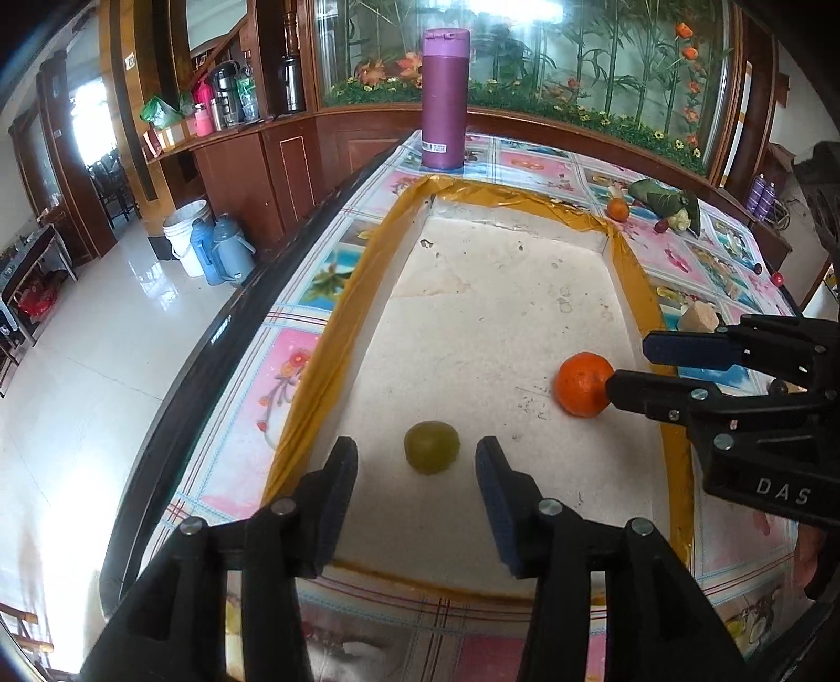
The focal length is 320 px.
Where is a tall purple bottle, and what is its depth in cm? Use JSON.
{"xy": [445, 100], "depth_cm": 31.7}
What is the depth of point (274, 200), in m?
1.21
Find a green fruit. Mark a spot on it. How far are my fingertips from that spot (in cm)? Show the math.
Where the fingertips would meet: pixel (414, 445), depth ≈ 13.1 cm
Green fruit: pixel (431, 447), depth ≈ 13.8 cm
Ahead = object depth - fingertip depth = 13.8 - 13.1 = 0.7 cm
Right of the fingertips ≈ 0.7 cm
Down from the fingertips ≈ 0.3 cm
Total distance = √(ahead² + right² + down²) = √(0.7² + 0.7² + 0.3²) = 1.0 cm
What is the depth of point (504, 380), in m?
0.18
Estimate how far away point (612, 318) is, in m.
0.21
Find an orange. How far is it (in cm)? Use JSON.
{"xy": [582, 384], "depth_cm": 14.7}
